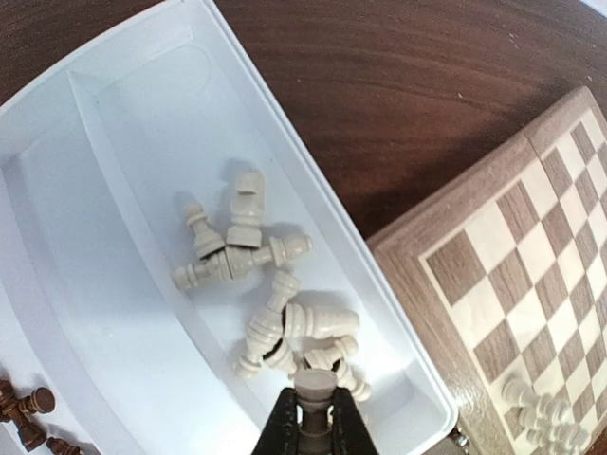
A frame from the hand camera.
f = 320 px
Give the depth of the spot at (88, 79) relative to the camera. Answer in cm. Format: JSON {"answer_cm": 13.6}
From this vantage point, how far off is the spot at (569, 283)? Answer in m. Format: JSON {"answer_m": 0.174}
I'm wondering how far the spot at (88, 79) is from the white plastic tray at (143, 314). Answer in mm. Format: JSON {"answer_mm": 136}
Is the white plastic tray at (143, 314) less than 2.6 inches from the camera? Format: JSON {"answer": false}
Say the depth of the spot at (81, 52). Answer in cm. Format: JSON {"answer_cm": 11.6}
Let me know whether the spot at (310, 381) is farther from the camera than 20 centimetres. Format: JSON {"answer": false}
